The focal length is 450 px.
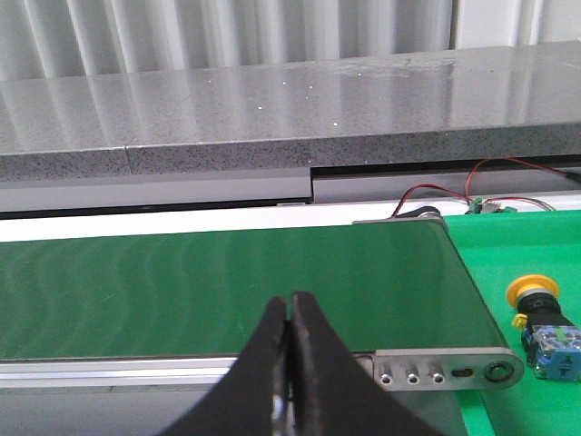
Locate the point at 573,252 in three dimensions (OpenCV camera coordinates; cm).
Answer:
(27.6, 4.3, 43.5)

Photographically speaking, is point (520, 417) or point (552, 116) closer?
point (520, 417)

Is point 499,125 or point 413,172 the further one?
point 413,172

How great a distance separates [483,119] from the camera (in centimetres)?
53.1

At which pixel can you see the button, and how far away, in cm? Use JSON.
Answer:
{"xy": [542, 326], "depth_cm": 31.6}

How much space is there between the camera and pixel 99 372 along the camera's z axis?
0.881ft

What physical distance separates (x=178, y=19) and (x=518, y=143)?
0.753 meters

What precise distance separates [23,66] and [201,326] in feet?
3.368

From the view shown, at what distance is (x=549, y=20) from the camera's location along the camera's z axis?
0.903 metres

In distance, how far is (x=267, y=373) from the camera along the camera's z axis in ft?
0.253

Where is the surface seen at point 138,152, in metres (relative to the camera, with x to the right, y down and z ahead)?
(-0.185, -0.069, 0.556)

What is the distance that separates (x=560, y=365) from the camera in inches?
11.81

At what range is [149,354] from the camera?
26.9 cm

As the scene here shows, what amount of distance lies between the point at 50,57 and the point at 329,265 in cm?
96.9

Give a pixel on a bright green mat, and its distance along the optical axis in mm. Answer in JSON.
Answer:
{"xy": [527, 255], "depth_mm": 436}

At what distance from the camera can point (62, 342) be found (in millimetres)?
283

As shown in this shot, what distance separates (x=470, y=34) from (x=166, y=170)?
0.704 meters

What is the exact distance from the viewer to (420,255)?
336 millimetres

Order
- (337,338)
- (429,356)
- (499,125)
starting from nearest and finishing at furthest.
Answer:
(337,338)
(429,356)
(499,125)
